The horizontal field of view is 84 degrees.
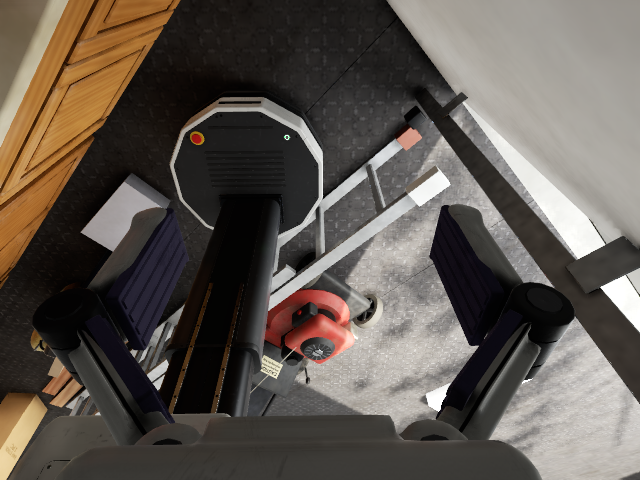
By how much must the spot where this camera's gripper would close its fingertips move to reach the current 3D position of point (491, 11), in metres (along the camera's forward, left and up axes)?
(0.215, -0.174, 0.223)

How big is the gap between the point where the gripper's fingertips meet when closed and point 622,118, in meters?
0.28

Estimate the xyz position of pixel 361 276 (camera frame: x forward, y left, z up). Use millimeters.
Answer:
(1973, -231, -203)

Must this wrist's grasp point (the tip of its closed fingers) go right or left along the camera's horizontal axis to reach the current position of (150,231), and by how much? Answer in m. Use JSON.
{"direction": "left", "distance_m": 0.051}

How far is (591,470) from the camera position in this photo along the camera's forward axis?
12.485 feet

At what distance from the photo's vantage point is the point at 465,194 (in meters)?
1.65

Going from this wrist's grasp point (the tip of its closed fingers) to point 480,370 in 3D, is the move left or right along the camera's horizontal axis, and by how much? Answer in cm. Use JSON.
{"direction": "right", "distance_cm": 3.9}

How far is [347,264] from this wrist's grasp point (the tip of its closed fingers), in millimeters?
1791

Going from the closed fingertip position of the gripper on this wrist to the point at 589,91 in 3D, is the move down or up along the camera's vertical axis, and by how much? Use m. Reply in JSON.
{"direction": "up", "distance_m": 0.115}

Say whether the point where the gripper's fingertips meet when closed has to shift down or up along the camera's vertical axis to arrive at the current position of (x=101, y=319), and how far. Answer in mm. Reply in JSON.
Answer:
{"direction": "down", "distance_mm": 23}

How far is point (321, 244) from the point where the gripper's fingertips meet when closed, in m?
1.29

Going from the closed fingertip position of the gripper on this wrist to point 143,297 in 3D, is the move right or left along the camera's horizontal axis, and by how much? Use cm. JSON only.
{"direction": "left", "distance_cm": 4.8}

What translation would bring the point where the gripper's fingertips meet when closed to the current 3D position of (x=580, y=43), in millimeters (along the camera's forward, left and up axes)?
(104, -181, 130)

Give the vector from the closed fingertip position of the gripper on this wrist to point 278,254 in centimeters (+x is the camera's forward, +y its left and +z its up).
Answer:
(159.1, 19.8, -7.4)

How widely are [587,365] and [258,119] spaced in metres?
2.85

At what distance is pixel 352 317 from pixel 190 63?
1435 millimetres

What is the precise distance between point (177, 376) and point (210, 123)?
2.613 ft

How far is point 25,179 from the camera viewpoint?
3.015ft

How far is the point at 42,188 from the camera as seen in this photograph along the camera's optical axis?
3.816ft

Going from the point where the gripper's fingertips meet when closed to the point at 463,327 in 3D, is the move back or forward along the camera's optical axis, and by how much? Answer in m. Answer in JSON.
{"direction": "back", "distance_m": 0.025}
